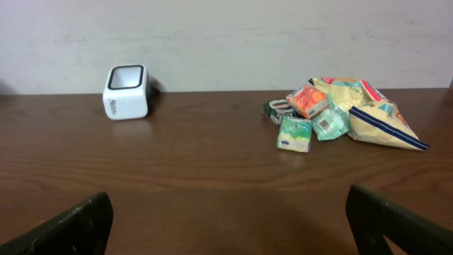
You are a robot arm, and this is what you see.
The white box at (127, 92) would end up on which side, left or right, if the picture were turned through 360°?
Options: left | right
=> left
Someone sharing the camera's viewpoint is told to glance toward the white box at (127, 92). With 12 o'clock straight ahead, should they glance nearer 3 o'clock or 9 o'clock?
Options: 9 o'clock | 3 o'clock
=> 9 o'clock
